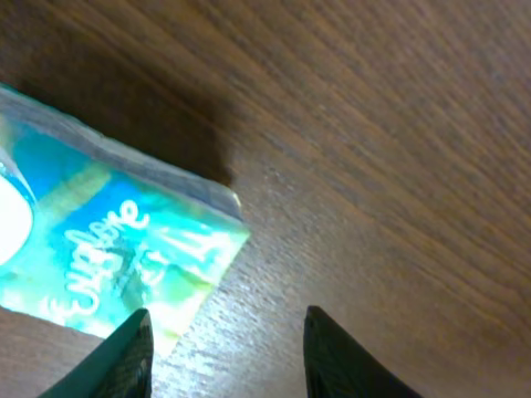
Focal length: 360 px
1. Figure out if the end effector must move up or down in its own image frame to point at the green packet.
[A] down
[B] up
[B]
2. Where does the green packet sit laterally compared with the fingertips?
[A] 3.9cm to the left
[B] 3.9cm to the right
[A]
